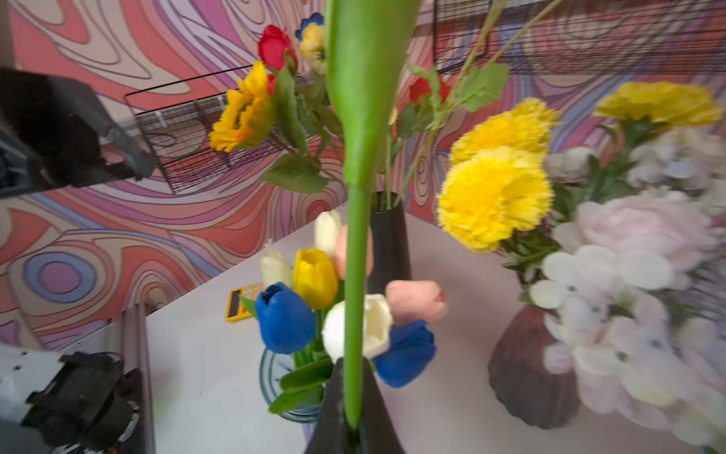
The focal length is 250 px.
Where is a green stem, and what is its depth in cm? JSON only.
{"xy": [351, 388], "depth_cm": 7.0}
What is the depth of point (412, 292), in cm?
19.3
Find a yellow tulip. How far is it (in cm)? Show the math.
Location: (314, 275)
Opposite edges: (293, 279), (337, 279)
Apparent size = 337 - 293 = 44 px
True size ≈ 3.2 cm
Depth = focal length * true size / apparent size = 250 * 3.2 / 44 = 18.2 cm
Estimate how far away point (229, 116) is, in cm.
28.6
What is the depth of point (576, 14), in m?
0.376
